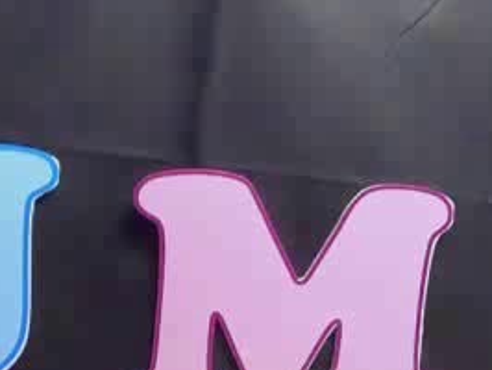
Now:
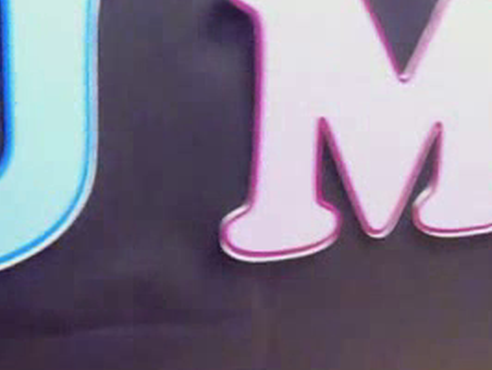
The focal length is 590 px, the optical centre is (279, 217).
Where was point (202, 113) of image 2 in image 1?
[116, 298]
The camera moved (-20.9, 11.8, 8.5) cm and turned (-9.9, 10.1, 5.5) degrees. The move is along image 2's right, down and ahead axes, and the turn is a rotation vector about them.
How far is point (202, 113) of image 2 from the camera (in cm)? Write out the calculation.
Match in image 1: (116, 298)
Lens distortion: too large to triangulate
Estimated depth ≈ 49.7 cm
